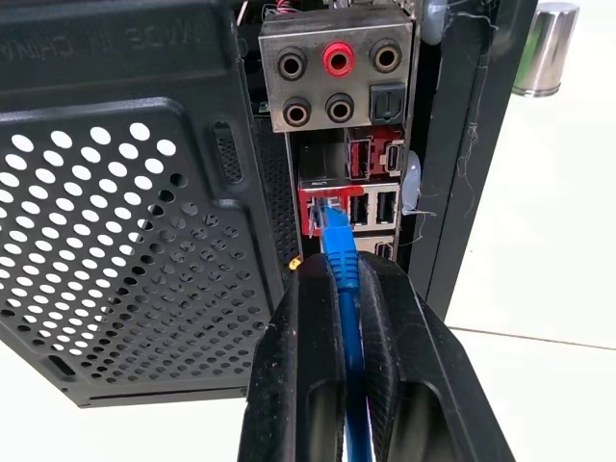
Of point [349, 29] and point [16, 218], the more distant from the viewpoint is point [16, 218].
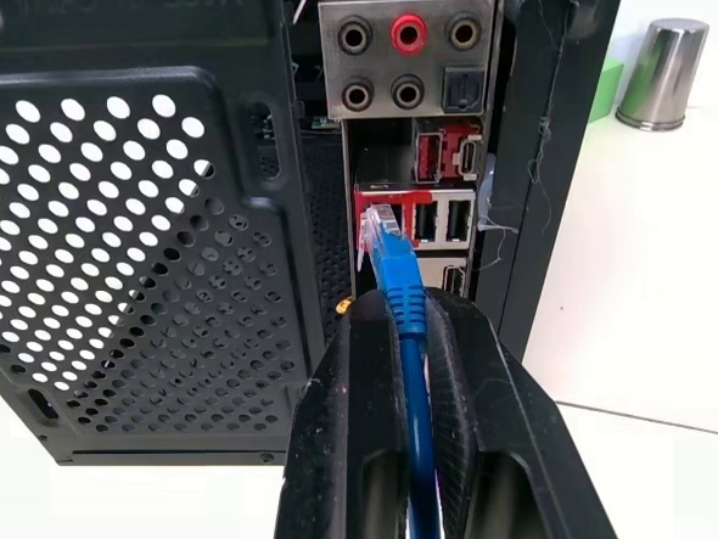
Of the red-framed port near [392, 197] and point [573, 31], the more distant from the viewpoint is the red-framed port near [392, 197].
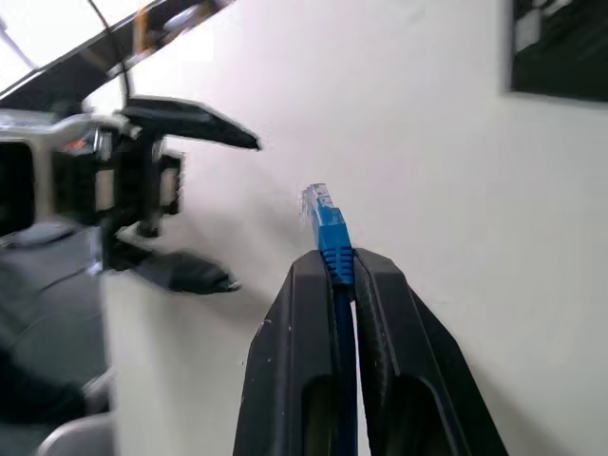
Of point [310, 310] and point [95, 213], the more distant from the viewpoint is point [95, 213].
